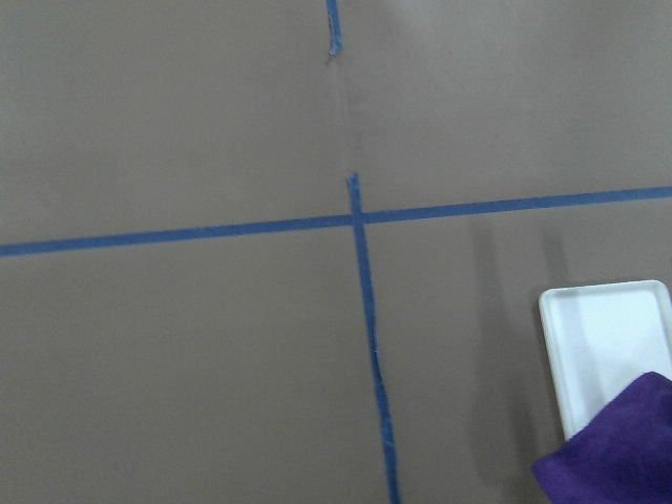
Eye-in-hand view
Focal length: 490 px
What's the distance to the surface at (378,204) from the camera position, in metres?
I'd estimate 0.431 metres.
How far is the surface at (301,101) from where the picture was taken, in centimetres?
Roughly 45.4 centimetres.
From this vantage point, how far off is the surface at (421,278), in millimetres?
Somewhere near 415 millimetres.
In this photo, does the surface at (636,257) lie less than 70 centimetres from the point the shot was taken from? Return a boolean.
True
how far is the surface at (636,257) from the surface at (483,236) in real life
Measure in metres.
It's about 0.129 metres.
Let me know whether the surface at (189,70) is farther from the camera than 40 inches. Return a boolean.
False
